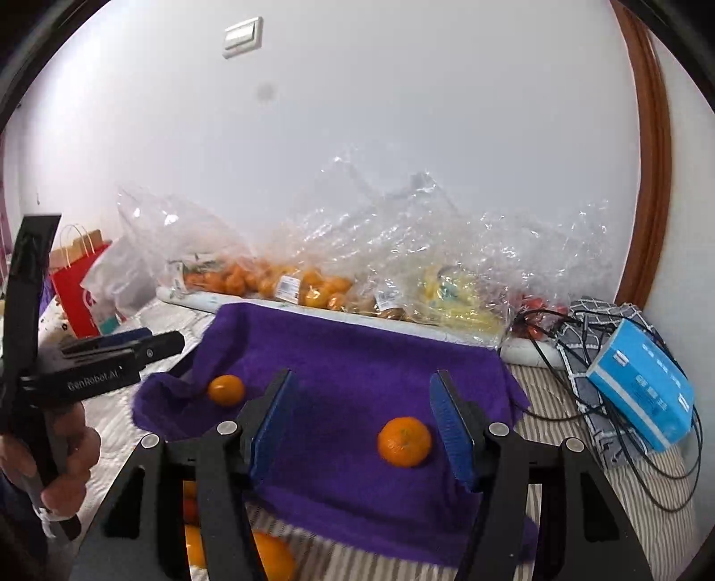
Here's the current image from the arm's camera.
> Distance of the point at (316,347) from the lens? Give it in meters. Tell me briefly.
The estimated depth of the point at (316,347) from the camera is 0.322 meters.
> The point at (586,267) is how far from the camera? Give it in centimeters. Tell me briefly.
Along the camera's viewing axis, the point at (586,267) is 34.4 centimeters out.
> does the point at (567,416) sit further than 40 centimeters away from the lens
no
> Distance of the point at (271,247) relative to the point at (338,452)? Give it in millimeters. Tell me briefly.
distance from the point at (338,452) to the point at (271,247) is roughly 352 millimeters
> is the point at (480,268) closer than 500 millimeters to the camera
yes
